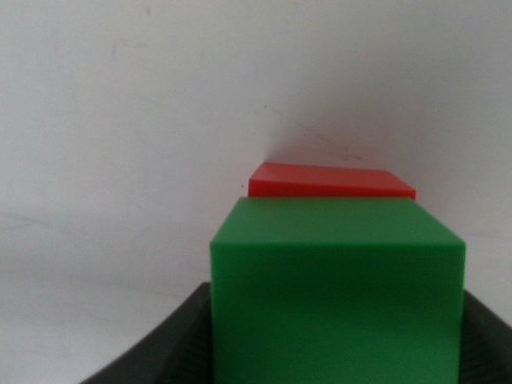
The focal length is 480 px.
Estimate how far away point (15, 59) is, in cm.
17.5
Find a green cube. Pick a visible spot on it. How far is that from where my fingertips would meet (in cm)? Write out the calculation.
Where the fingertips would meet: at (331, 319), depth ~ 11.9 cm
Green cube: at (338, 268), depth ~ 10.8 cm
Ahead = object depth - fingertip depth = 10.8 - 11.9 = -1.1 cm
Right of the fingertips ~ 0.1 cm
Down from the fingertips ~ -1.4 cm
Total distance = sqrt(ahead**2 + right**2 + down**2) = sqrt((-1.1)**2 + 0.1**2 + (-1.4)**2) = 1.8 cm
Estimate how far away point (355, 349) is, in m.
0.110
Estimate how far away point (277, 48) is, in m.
0.178
